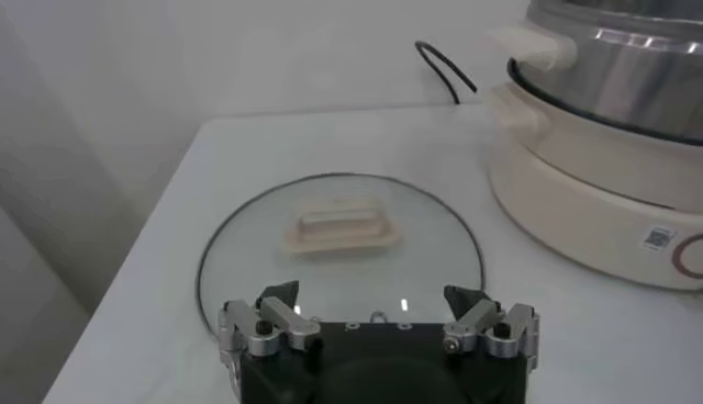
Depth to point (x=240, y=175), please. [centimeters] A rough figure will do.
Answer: 49 cm
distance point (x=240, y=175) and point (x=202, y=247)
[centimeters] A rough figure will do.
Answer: 14 cm
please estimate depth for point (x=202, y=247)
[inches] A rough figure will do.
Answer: 15 in
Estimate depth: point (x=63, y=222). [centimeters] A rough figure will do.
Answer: 72 cm
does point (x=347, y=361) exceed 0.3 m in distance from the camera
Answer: no
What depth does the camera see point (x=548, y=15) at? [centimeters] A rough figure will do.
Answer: 30 cm
